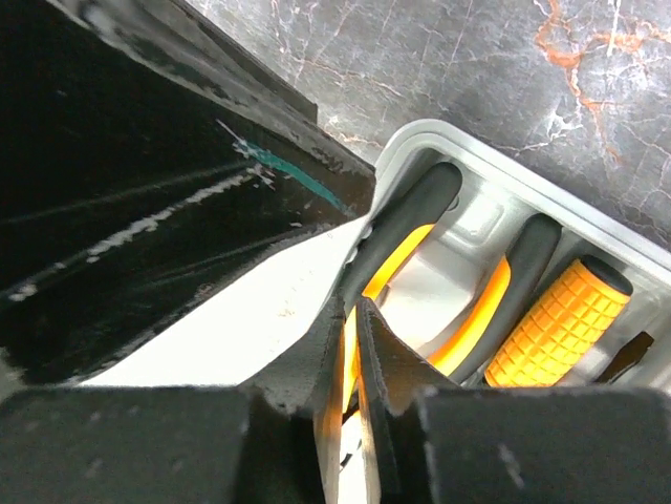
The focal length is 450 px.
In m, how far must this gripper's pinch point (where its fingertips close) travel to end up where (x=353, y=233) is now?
0.025

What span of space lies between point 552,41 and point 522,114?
2.3 centimetres

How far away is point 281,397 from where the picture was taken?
7.2 centimetres

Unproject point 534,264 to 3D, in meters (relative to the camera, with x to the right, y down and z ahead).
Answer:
(0.062, 0.004, 0.139)

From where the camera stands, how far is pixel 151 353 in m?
0.241

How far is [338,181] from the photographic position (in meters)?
0.101

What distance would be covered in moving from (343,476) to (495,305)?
0.342 feet

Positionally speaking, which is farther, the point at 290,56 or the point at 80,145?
the point at 290,56

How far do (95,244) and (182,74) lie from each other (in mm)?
30

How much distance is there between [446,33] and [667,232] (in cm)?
9.9

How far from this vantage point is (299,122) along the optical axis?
8.5 centimetres

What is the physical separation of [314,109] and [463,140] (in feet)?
0.151

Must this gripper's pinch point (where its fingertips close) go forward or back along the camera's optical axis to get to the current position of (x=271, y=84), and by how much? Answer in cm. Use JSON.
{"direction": "back", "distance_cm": 3.8}

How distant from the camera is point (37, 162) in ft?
0.213

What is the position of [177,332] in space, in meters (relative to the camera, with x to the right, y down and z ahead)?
(-0.079, 0.040, 0.231)

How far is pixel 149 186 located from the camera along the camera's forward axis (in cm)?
7.7

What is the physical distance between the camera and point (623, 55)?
13.5 centimetres

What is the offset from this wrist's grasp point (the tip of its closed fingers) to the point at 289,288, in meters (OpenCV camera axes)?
(-0.025, -0.002, 0.051)

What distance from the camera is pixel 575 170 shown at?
148 millimetres

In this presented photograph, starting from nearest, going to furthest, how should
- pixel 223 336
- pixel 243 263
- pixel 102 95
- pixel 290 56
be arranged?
pixel 102 95 → pixel 243 263 → pixel 290 56 → pixel 223 336

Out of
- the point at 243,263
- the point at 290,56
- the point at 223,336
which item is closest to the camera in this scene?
the point at 243,263

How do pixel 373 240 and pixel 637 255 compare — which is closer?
pixel 637 255

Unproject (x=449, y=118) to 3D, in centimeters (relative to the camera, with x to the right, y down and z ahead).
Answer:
(4.0, -4.7, 15.8)

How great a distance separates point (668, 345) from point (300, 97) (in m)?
0.135

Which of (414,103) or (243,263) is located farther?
(414,103)

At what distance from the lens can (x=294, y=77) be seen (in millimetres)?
173

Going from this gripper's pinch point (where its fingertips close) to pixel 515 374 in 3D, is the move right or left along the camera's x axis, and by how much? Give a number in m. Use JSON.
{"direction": "right", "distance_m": 0.055}
